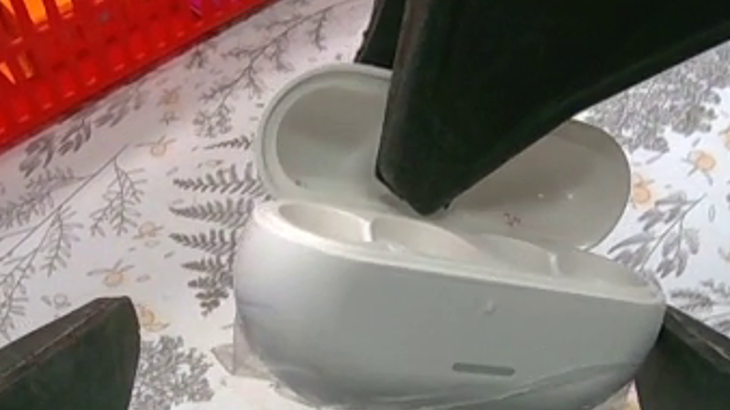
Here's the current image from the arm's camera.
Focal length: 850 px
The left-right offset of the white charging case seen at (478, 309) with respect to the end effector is 1.3 centimeters to the right.
